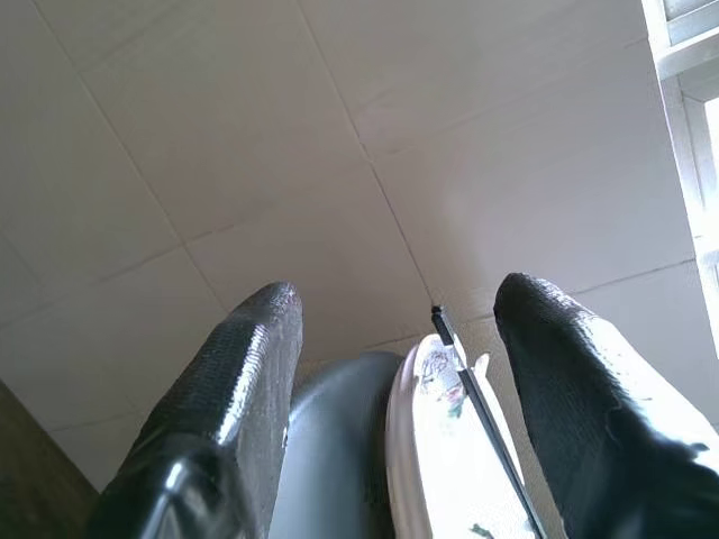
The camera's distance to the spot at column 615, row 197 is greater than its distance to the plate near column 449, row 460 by 11.9 cm.
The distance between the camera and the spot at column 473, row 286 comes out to 48.4 cm.
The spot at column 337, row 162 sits 45.9 cm from the camera.
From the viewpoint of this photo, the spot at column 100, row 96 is 48.6 cm away.
